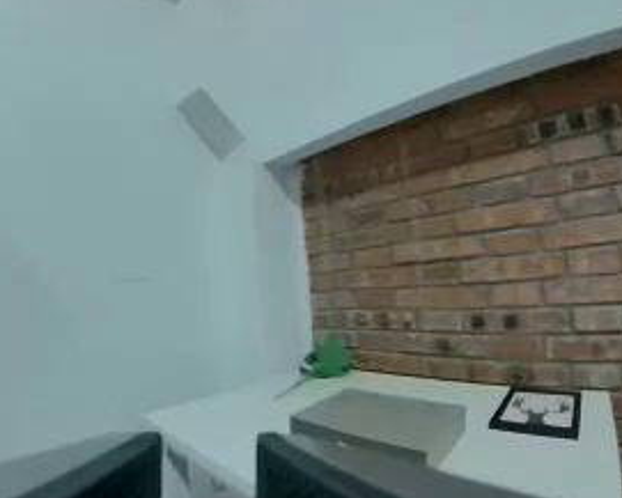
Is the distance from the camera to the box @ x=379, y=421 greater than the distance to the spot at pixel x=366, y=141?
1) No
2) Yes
1)

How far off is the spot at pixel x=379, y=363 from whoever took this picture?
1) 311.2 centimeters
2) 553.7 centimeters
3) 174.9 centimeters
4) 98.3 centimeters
4)

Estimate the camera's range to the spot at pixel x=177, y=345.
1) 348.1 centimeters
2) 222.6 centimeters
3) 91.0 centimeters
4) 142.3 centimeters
3)

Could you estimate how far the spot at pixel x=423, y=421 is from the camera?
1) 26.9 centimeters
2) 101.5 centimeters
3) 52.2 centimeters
3)

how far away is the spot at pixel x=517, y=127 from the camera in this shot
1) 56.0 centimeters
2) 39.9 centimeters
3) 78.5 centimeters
3)

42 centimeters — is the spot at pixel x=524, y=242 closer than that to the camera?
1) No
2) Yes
1)

